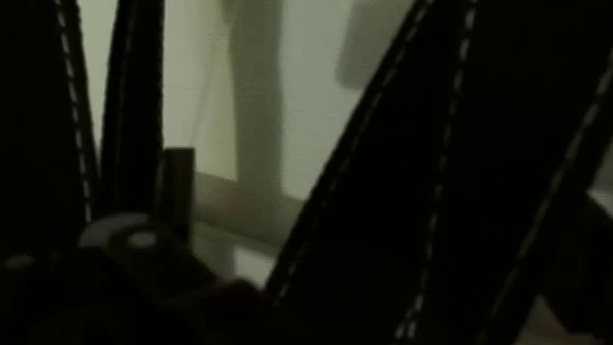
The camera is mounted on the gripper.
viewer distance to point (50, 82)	14.5 centimetres
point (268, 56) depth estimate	24.6 centimetres
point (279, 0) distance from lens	24.5 centimetres
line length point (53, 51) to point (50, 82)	0.6 centimetres
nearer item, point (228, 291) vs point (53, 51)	Point (228, 291)
